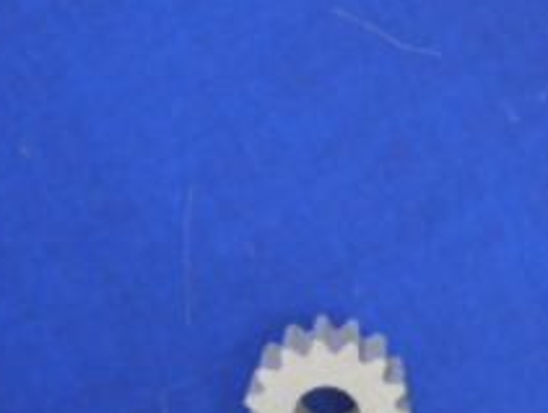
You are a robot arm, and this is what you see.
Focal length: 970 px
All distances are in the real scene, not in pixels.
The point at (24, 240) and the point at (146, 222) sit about 1 inch from each other.
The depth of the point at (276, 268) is 7 inches.
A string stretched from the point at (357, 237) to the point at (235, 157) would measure 1 inch.
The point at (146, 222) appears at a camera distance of 7 inches.
